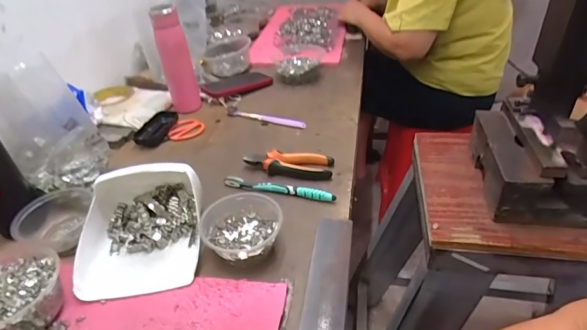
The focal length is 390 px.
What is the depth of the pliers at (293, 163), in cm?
66.6
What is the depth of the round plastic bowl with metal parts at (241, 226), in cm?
52.3
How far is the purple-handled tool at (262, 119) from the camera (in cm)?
81.8
